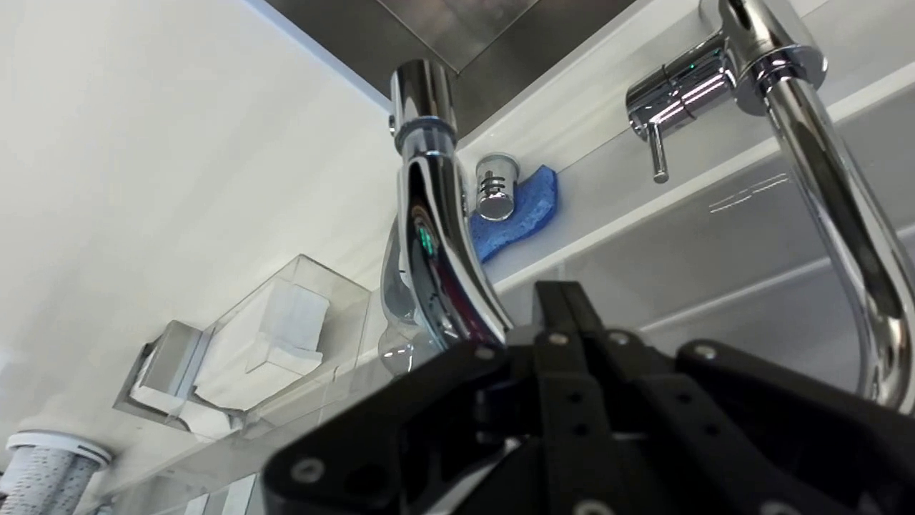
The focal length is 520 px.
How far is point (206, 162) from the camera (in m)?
0.573
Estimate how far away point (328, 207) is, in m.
0.620
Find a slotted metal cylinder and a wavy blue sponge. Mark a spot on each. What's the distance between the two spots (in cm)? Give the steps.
Slotted metal cylinder: at (497, 187), depth ≈ 51.9 cm
Wavy blue sponge: at (525, 208), depth ≈ 52.1 cm
Difference across the image ≈ 3.5 cm
Depth difference = 52.1 - 51.9 = 0.2 cm
Distance = √(difference across the image² + depth difference²) = √(3.5² + 0.2²) = 3.5 cm
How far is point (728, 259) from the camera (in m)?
0.373
